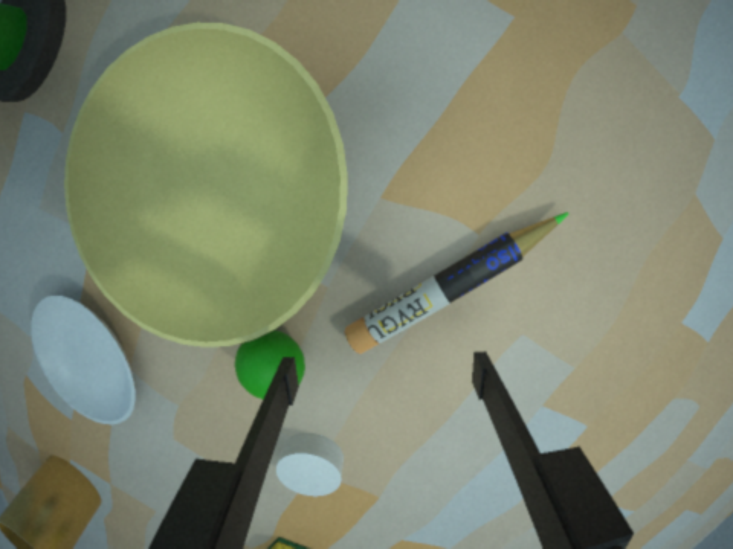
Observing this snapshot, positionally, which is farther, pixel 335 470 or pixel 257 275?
pixel 335 470

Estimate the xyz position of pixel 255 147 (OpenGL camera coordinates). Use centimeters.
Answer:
(-5.7, 6.5, -18.5)

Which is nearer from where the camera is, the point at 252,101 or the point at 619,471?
the point at 252,101

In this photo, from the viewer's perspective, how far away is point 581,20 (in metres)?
0.155

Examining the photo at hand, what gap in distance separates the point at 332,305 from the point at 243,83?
0.128 metres

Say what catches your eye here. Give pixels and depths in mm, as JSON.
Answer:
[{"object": "bowl", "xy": [206, 185], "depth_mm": 192}, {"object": "cylinder", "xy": [310, 464], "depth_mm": 229}, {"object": "marker", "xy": [448, 285], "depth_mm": 190}, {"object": "mug", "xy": [51, 508], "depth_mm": 235}, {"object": "ball", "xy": [264, 360], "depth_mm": 187}]

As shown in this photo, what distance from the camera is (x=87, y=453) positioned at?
0.280 m

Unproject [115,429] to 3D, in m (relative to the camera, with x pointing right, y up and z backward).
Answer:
(-0.216, -0.131, -0.262)

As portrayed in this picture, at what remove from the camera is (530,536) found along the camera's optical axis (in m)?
0.283

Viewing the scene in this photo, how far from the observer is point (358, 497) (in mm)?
266

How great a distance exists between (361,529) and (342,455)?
10.0cm

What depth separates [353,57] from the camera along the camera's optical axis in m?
0.172

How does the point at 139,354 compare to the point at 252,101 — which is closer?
the point at 252,101

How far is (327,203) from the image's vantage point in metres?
0.169

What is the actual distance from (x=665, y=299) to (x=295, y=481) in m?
0.281

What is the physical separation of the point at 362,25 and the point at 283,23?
4.1 cm

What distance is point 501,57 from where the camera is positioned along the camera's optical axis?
0.547 ft

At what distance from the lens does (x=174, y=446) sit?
26.1 cm
